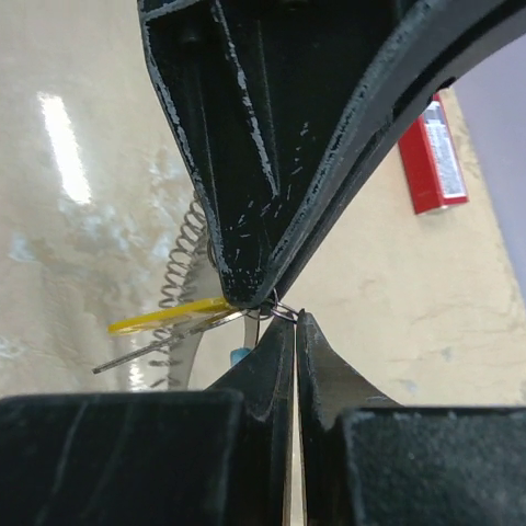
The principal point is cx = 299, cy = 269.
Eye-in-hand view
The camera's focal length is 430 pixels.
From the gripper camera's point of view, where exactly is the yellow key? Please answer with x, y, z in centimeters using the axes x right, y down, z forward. (-3.0, 1.2, 14.2)
